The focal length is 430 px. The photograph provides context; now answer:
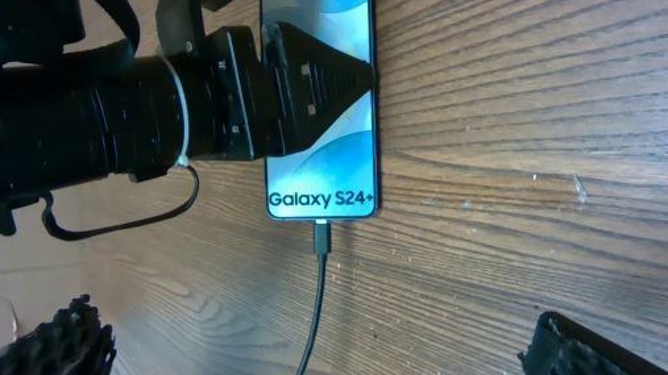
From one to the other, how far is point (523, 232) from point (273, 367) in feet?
0.861

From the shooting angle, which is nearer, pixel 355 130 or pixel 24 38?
pixel 24 38

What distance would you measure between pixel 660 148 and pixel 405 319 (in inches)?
6.55

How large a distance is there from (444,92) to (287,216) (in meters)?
0.130

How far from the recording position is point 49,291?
0.791m

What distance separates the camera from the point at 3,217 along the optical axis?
6.73 inches

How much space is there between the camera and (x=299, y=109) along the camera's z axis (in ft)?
0.713

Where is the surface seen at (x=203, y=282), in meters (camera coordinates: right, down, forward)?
(-0.143, 0.104, 0.469)

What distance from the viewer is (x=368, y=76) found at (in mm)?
262

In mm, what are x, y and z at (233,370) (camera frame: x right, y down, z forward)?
(-101, 185, 434)

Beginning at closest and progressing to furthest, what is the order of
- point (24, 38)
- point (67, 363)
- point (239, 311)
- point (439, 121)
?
point (67, 363) < point (24, 38) < point (439, 121) < point (239, 311)

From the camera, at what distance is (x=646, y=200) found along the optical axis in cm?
18.1

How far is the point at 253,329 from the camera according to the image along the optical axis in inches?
15.81

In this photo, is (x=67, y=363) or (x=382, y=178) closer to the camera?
(x=67, y=363)

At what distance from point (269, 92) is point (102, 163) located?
0.084m

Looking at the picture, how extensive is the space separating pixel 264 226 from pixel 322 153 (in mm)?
126

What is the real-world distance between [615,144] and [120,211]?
2.163ft

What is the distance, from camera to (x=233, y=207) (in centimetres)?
41.6

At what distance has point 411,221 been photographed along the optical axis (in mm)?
267

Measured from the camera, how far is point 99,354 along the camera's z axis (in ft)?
0.293

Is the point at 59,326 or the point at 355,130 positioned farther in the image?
the point at 355,130

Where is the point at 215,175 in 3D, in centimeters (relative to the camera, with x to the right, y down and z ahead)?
(-12.2, -1.2, 43.8)

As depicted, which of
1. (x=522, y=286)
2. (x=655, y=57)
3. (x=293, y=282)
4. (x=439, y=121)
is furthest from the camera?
(x=293, y=282)
